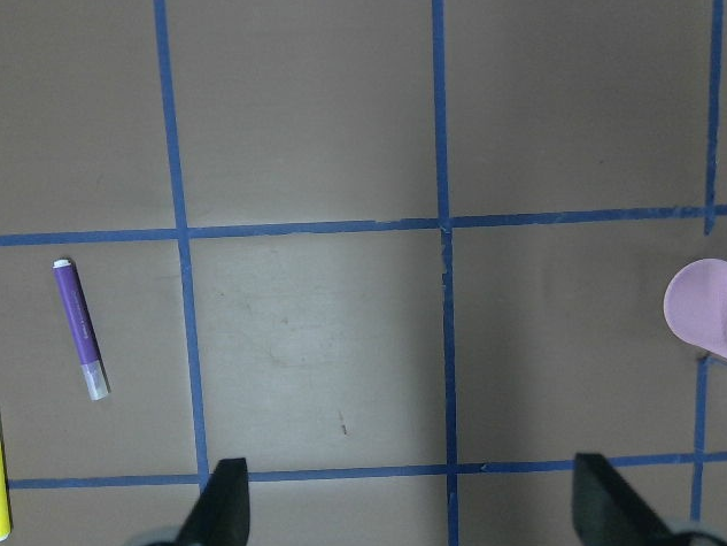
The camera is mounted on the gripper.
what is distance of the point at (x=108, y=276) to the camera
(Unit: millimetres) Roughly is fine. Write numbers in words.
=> Four hundred ninety-two millimetres.
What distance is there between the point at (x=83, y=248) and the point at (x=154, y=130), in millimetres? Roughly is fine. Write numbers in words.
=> One hundred twenty-seven millimetres.
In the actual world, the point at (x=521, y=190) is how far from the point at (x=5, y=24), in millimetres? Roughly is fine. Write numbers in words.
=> Four hundred seventy-seven millimetres.
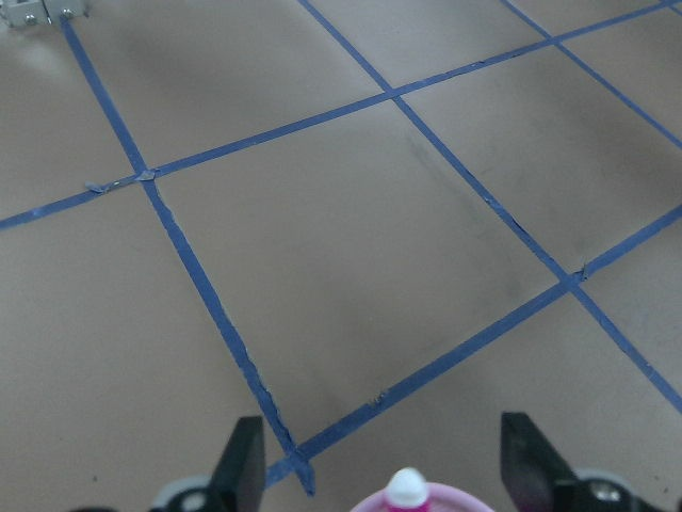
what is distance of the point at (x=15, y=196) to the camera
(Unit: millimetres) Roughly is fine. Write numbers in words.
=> Three hundred fifty-eight millimetres.
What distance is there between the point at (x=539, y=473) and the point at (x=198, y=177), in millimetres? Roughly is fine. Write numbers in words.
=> Three hundred thirty-seven millimetres.
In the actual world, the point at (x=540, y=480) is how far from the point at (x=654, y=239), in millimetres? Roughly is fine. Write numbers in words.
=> Three hundred eighty-four millimetres.
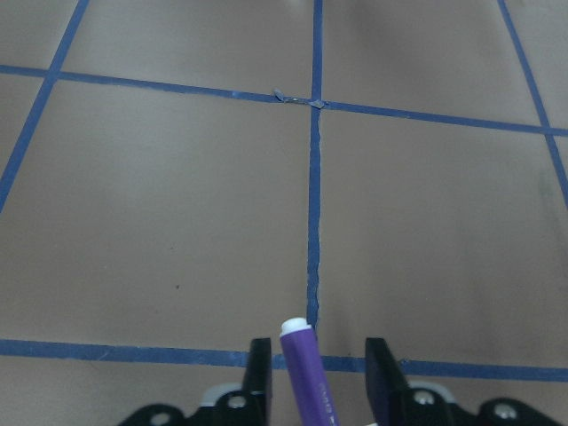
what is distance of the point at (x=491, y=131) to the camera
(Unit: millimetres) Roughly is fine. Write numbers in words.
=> Four hundred twelve millimetres.
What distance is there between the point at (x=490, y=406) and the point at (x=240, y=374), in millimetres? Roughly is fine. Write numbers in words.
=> Two hundred millimetres.
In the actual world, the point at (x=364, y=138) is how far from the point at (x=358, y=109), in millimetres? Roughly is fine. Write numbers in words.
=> Thirty-five millimetres.
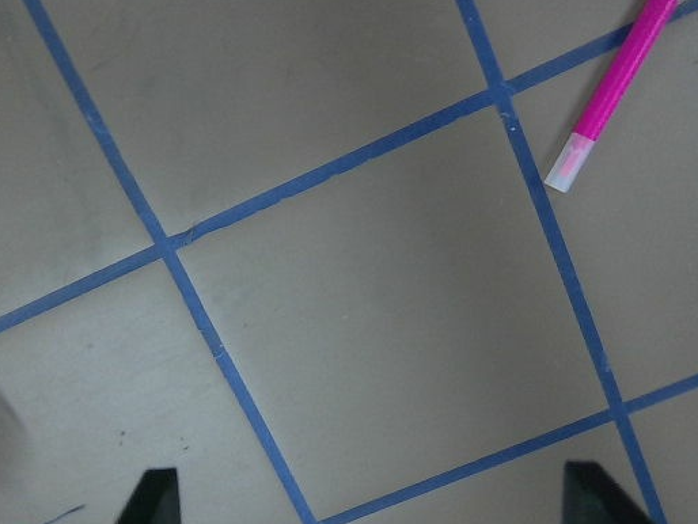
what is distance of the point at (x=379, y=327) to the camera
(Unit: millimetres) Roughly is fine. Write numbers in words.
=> Four hundred thirty-six millimetres.
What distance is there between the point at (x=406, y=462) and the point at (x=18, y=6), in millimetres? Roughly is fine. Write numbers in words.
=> Three hundred ninety-nine millimetres.
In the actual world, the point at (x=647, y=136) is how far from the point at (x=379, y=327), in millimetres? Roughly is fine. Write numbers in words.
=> Two hundred ten millimetres.
